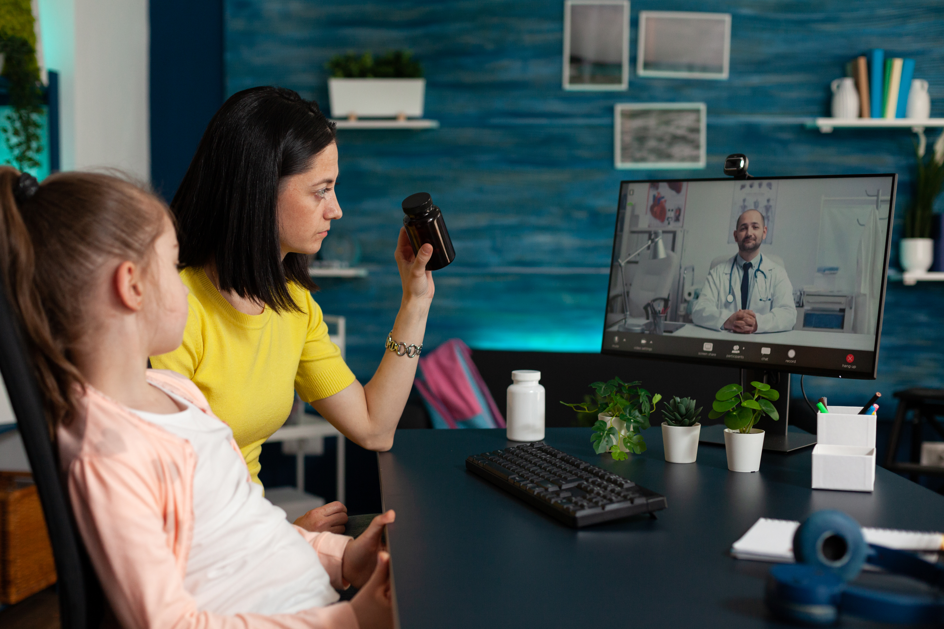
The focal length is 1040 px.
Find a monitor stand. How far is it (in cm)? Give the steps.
Pixel: (766, 422)
Opposite edges: (701, 426), (816, 436)
Apparent span = √((816 - 701)² + (436 - 426)²) = 115 px
Actual span ≈ 21.0 cm
Depth = focal length × actual span / apparent span = 1040 × 21.0 / 115 = 189.9 cm
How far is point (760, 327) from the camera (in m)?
1.872
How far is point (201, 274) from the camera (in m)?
1.856
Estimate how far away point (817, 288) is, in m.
1.818
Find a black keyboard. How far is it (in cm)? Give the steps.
Pixel: (564, 485)
Opposite edges: (467, 458), (664, 507)
Apparent span = √((664 - 467)² + (507 - 458)²) = 203 px
Actual span ≈ 29.5 cm
Depth = focal length × actual span / apparent span = 1040 × 29.5 / 203 = 151.1 cm
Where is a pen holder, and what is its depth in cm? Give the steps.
Pixel: (844, 450)
Opposite edges: (844, 489), (846, 406)
Apparent span = √((846 - 844)² + (489 - 406)²) = 83 px
Actual span ≈ 13.1 cm
Depth = focal length × actual span / apparent span = 1040 × 13.1 / 83 = 164.1 cm
